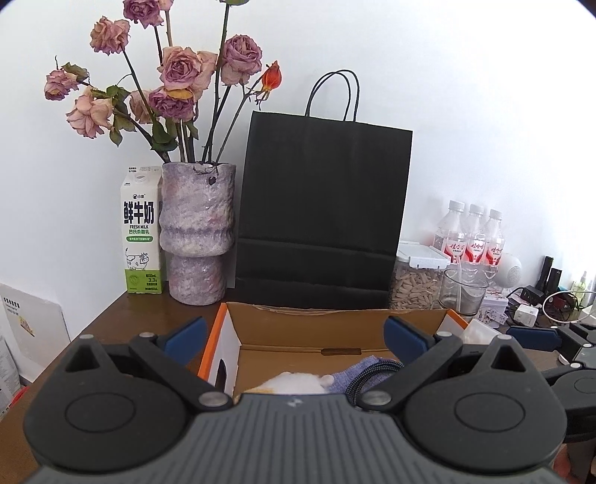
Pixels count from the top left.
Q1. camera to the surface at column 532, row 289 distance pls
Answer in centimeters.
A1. 54.5 centimeters.

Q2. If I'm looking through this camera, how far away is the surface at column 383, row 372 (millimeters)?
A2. 272 millimeters.

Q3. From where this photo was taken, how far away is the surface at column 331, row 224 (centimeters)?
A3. 42.3 centimeters.

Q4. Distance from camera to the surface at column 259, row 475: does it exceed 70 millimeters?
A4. Nope.

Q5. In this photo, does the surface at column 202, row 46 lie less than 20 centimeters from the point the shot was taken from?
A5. Nope.

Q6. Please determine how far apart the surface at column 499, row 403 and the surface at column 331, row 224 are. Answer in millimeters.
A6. 385 millimeters.

